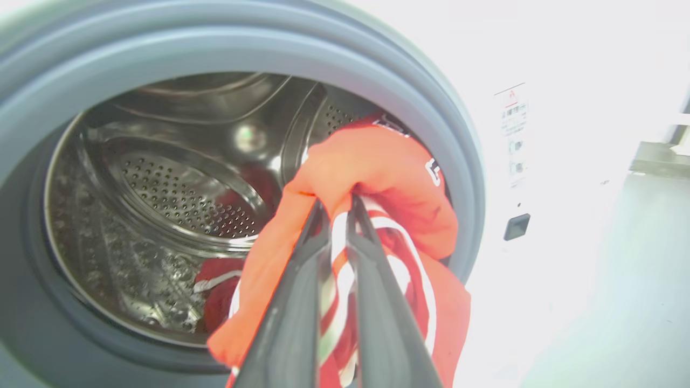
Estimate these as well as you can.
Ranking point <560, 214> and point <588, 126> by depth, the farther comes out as point <560, 214>.
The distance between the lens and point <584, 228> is 215mm.
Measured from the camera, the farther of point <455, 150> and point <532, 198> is point <532, 198>.
